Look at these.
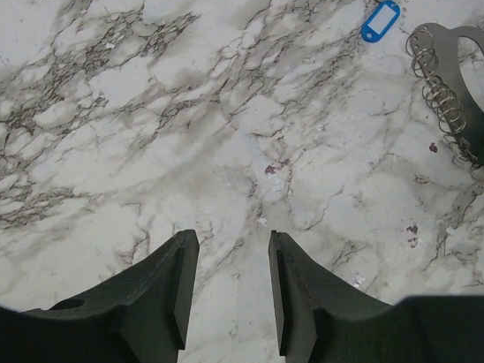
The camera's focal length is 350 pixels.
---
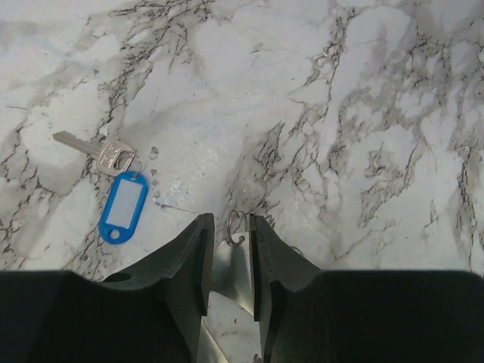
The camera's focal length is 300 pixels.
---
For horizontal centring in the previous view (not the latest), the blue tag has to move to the left.
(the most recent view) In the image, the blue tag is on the left.
